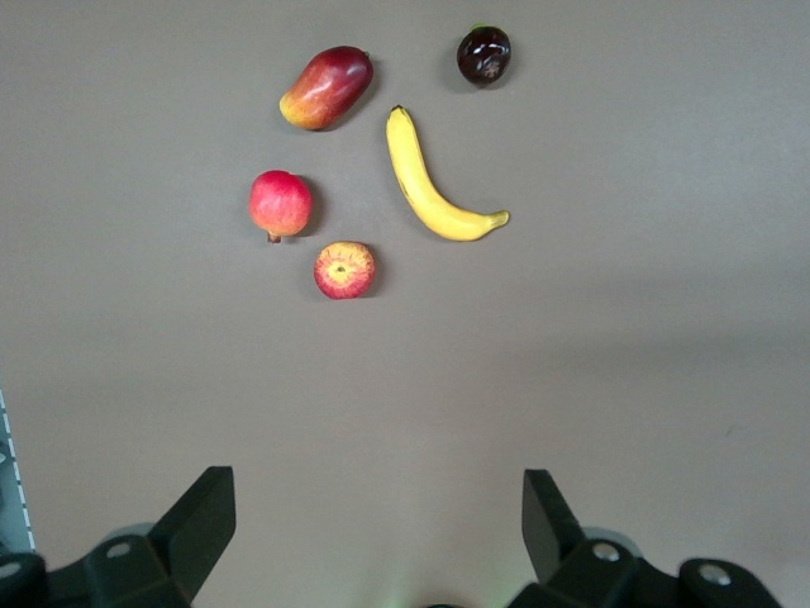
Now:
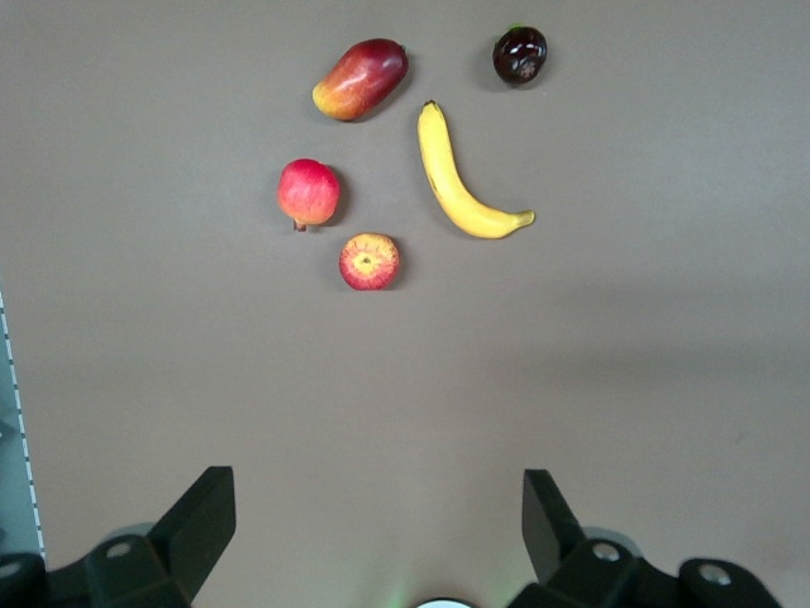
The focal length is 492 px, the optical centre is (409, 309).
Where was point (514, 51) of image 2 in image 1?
[477, 51]
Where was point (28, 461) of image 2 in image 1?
[20, 484]
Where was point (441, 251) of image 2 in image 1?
[417, 256]
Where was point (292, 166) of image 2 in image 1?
[262, 178]
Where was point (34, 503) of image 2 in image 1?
[28, 526]
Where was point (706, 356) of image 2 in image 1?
[691, 349]
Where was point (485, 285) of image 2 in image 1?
[463, 288]
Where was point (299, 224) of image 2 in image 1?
[273, 236]
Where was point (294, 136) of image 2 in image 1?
[264, 148]
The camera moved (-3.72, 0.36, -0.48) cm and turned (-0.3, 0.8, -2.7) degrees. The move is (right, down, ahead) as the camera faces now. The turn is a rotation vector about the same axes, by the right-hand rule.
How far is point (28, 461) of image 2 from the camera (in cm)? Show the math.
Same point in image 1: (20, 484)
Lens distortion: small
With the camera's turn undone = (20, 484) rotated by (0.3, -0.8, 2.7) degrees = (2, 464)
Disparity in x = 2 − 28 = -26 px
Pixels from centre = 2 − 409 = -407 px
Depth = (focal length × move right − pixels from centre × move ahead) / disparity = (492 × (-3.72) − (-407) × (-0.48)) / (-26) = (-1830.24 − 195.36) / (-26) = -2025.6 / (-26) = 77.9 cm
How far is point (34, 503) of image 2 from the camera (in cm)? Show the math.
Same point in image 1: (28, 526)
Lens distortion: small
With the camera's turn undone = (28, 526) rotated by (0.3, -0.8, 2.7) degrees = (8, 507)
Disparity in x = 8 − 34 = -26 px
Pixels from centre = 8 − 409 = -401 px
Depth = (focal length × move right − pixels from centre × move ahead) / disparity = (492 × (-3.72) − (-401) × (-0.48)) / (-26) = (-1830.24 − 192.48) / (-26) = -2022.72 / (-26) = 77.8 cm
